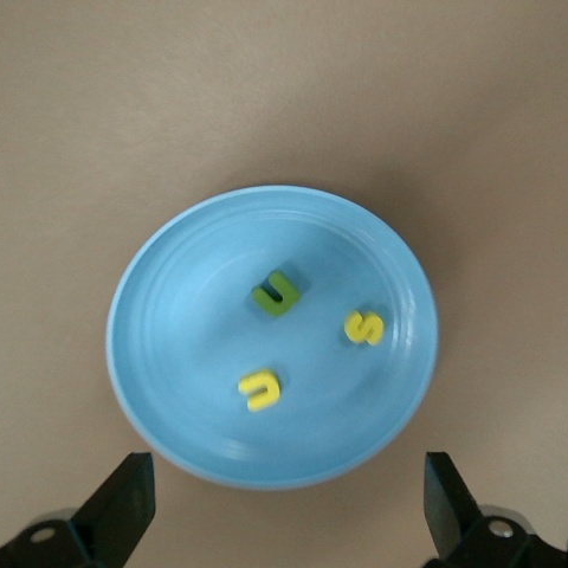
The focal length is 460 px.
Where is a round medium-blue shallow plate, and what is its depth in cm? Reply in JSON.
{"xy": [173, 356], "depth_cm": 28.9}
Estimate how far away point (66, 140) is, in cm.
25.0
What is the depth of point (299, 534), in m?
0.349
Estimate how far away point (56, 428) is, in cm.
29.8
